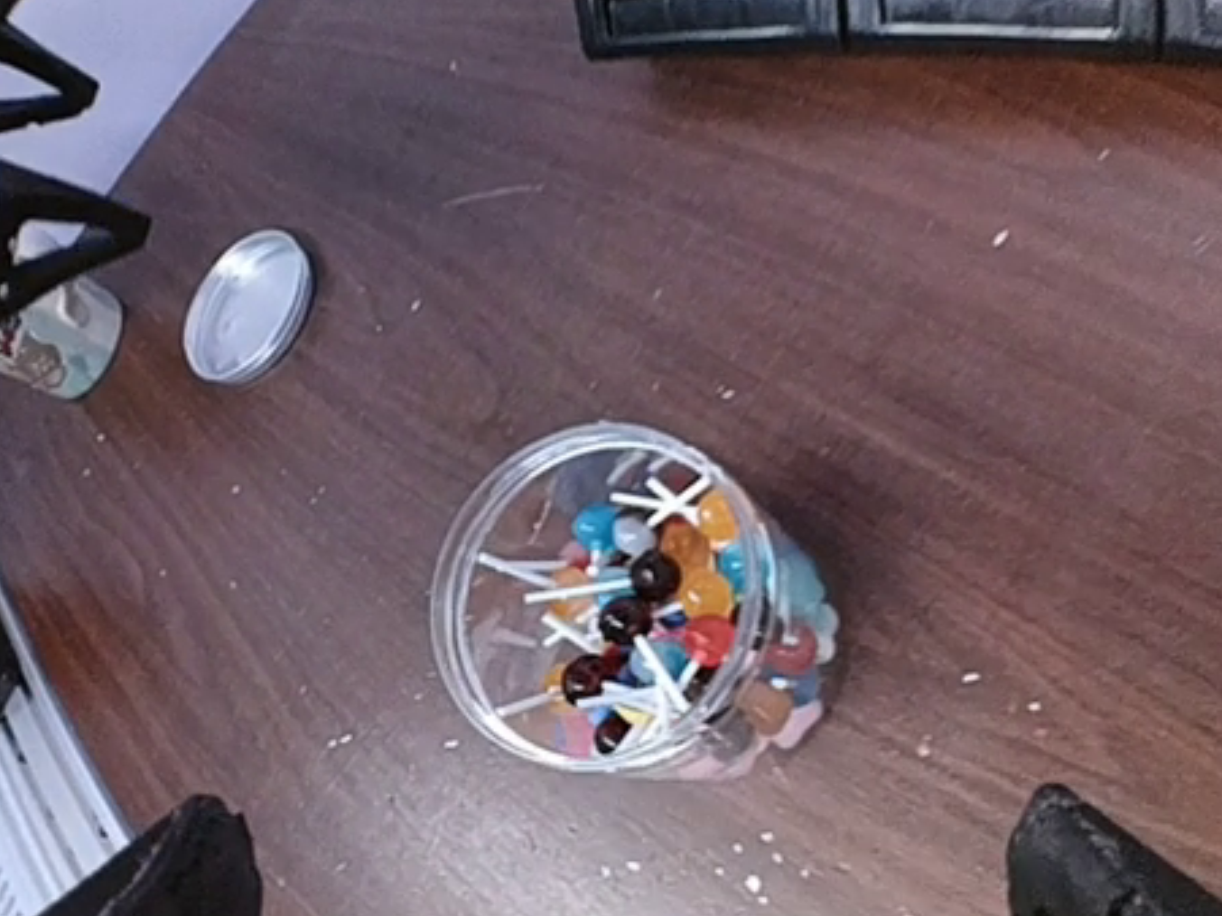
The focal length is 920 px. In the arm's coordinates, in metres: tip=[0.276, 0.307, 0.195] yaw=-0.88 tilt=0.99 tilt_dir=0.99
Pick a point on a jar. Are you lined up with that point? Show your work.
Jar: at (627, 602)
Spot straight below the gripper: (892, 829)
Offset right in the picture ≈ -0.053 m
Offset up in the picture ≈ 0.065 m
Picture right, in the arm's axes = (cos(yaw), sin(yaw)) = (cos(-0.88), sin(-0.88)) = (0.637, -0.771)
Picture up, in the arm's axes = (-sin(yaw), cos(yaw)) = (0.771, 0.637)
Move = offset right · picture right + offset up · picture up = -0.053 · (0.637, -0.771) + 0.065 · (0.771, 0.637) = (0.016, 0.082) m
Target = tip + move = (0.276, 0.307) + (0.016, 0.082) = (0.292, 0.389) m
Length of the move = √(0.016² + 0.082²) = 0.084 m
Lined up (within 0.02 m)? 0.084 ≥ 0.02, so no
